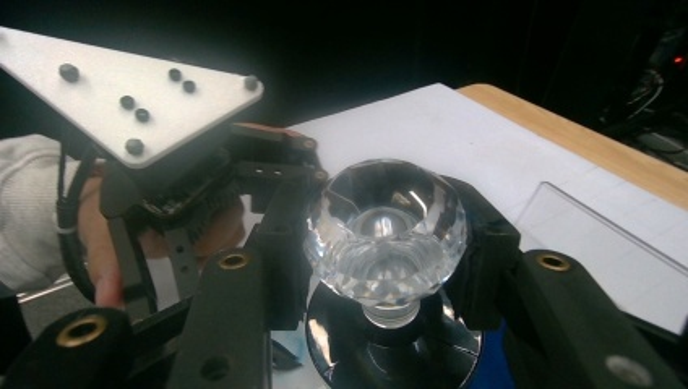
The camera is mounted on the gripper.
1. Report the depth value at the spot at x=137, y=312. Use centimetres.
14.1 centimetres.
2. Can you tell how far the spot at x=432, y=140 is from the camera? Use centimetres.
44.8 centimetres.
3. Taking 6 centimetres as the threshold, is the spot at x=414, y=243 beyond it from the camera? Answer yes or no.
Yes.
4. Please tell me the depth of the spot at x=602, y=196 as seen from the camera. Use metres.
0.350 metres.
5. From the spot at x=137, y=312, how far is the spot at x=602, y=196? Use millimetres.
403 millimetres.
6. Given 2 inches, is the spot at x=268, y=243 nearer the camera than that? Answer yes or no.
No.
